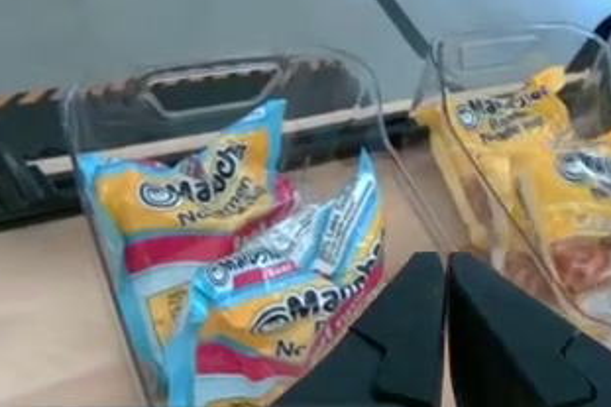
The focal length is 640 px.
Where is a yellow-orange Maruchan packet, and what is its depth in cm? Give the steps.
Position in the image: (484, 126)
Edges: (447, 182), (569, 126)
Size in pixels = √((569 - 447)² + (182 - 126)²) = 134 px
Real size ≈ 10.0 cm
Depth = focal length · real size / size in pixels = 640 · 10.0 / 134 = 47.8 cm
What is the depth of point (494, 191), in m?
0.407
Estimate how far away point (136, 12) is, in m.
1.560
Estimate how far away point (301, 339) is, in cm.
27.9
